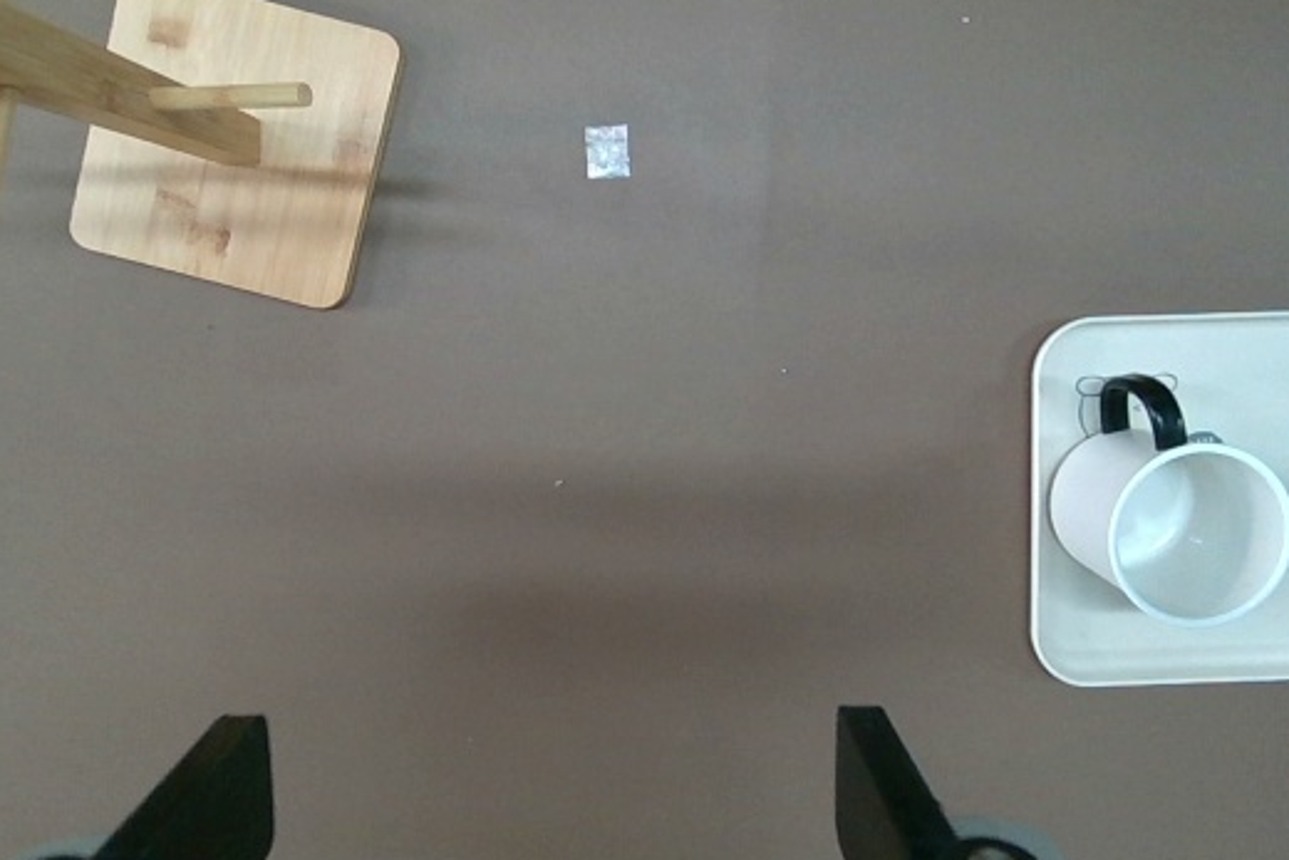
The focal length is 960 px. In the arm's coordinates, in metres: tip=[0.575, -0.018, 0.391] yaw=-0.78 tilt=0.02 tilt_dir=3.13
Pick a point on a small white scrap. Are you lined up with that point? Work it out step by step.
Small white scrap: pixel (603, 142)
Spot straight below the gripper: (611, 409)
Error right in the image ≈ -0.002 m
Error up in the image ≈ 0.153 m
Image right, in the arm's axes = (cos(yaw), sin(yaw)) = (cos(-0.78), sin(-0.78)) = (0.711, -0.703)
Image up, in the arm's axes = (-sin(yaw), cos(yaw)) = (0.703, 0.711)
Move = error right · image right + error up · image up = -0.002 · (0.711, -0.703) + 0.153 · (0.703, 0.711) = (0.106, 0.110) m
Goal = tip + move = (0.575, -0.018) + (0.106, 0.110) = (0.681, 0.092) m
Distance to move = √(0.106² + 0.110²) = 0.153 m
Lined up (within 0.02 m)? 0.153 ≥ 0.02, so no
